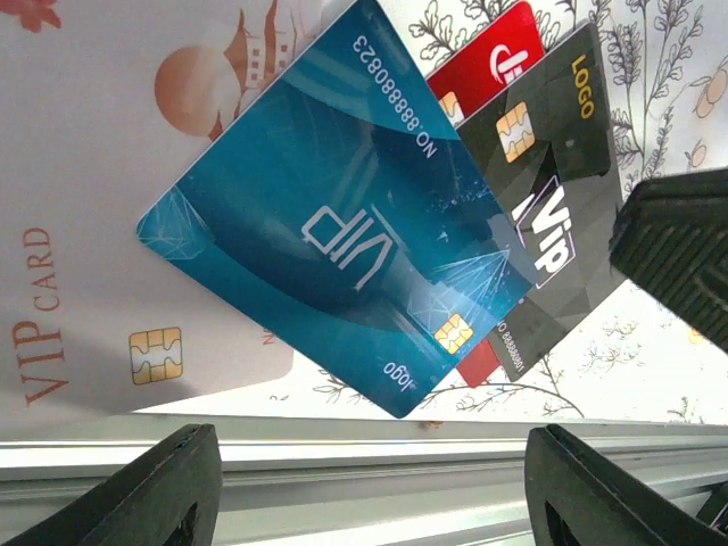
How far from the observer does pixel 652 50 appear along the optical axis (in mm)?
118

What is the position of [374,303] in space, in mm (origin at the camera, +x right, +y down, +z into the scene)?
(2, 7, 108)

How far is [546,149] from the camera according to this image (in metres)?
0.114

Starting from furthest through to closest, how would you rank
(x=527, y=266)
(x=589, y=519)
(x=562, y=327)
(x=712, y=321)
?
(x=562, y=327) > (x=527, y=266) > (x=712, y=321) > (x=589, y=519)

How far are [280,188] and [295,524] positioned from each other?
0.094 metres

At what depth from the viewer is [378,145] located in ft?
0.299

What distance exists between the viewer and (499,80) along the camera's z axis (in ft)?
0.326

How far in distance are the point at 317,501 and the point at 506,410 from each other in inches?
2.62

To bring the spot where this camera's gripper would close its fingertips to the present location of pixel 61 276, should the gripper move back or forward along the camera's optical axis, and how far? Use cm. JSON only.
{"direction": "back", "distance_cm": 1.9}

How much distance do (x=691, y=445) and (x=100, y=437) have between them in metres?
0.316

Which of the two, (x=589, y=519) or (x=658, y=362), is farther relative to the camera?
(x=658, y=362)

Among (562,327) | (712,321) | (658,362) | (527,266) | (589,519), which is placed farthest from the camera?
(658,362)

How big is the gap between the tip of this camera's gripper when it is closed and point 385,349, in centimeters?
2.6

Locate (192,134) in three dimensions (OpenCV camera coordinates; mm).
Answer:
(-26, -21, 76)

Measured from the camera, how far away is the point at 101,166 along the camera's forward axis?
72 mm

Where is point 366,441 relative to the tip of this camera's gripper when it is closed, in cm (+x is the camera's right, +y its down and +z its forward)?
(-0.1, 1.2, 4.0)

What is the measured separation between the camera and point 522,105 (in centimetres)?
10.5

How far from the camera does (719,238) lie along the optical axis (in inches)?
3.26

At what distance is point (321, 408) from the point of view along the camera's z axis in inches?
4.63

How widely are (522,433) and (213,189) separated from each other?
5.71 inches

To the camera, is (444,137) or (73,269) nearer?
(73,269)

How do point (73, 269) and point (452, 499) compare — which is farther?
point (452, 499)

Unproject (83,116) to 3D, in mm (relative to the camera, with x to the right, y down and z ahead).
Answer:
(-39, -22, 68)

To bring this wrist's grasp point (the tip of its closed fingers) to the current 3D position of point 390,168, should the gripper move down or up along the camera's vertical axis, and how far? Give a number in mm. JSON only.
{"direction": "up", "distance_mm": 54}

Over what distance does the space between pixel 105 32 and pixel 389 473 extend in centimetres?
13.0

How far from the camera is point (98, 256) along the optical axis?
0.077 meters

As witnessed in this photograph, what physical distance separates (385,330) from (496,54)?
63 mm
